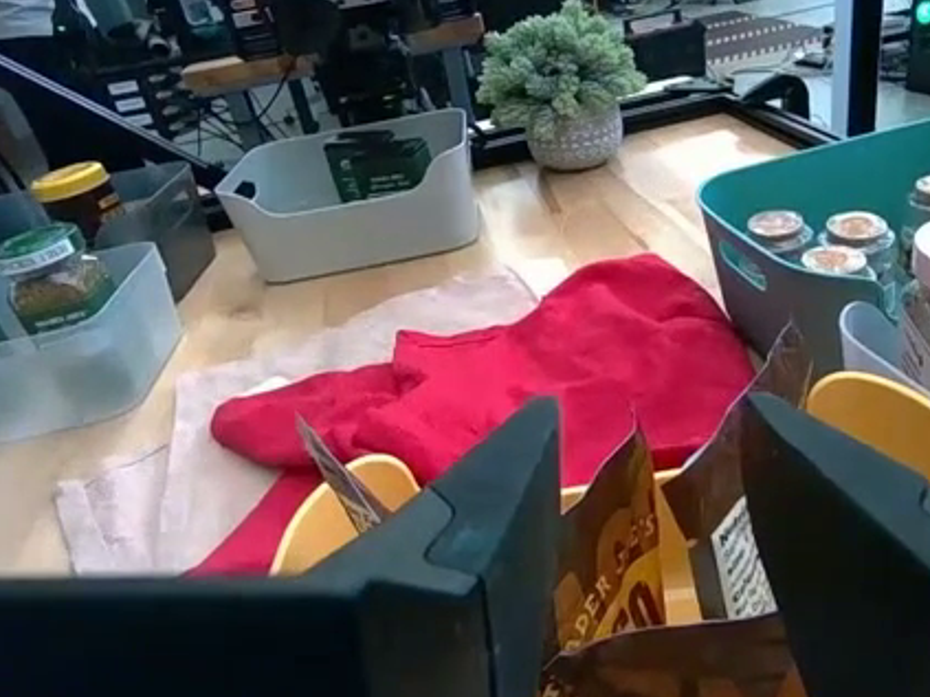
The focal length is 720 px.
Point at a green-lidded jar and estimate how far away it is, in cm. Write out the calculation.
Position in the image: (60, 278)
Endpoints: (31, 232), (76, 323)
Span in pixels = √((76 - 31)² + (323 - 232)²) = 102 px
Physical span ≈ 5.7 cm
Distance from the camera = focal length · physical span / span in pixels = 720 · 5.7 / 102 = 40.2 cm
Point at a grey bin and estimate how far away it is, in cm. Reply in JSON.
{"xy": [315, 236], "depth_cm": 55.4}
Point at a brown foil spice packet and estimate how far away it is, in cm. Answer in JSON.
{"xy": [704, 498], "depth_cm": 15.1}
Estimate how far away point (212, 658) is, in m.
0.035
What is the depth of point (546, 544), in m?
0.089
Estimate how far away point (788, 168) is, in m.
0.425
